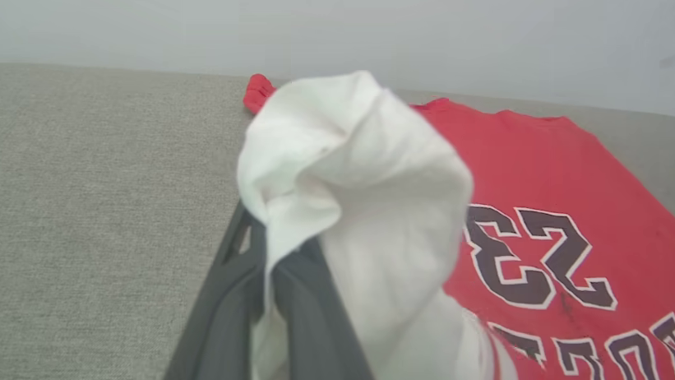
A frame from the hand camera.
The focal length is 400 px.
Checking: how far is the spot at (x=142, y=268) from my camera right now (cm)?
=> 21.2 cm
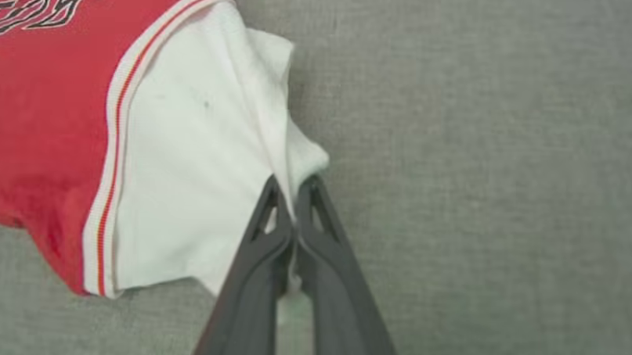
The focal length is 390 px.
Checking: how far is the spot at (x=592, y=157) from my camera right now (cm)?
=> 16.3 cm
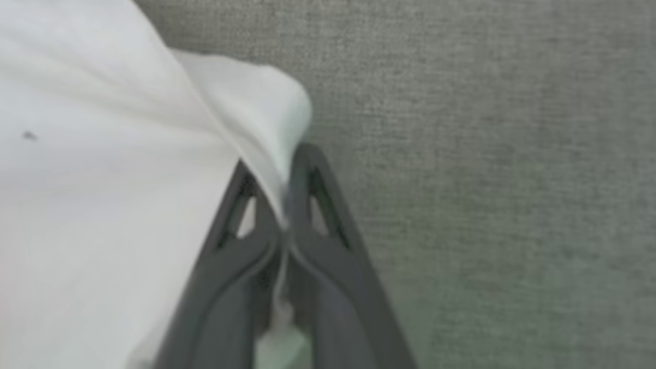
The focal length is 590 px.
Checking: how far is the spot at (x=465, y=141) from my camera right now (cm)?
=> 14.3 cm
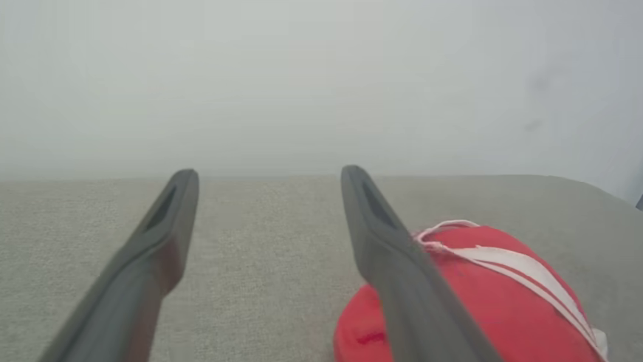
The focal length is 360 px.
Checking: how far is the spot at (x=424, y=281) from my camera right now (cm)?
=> 7.1 cm
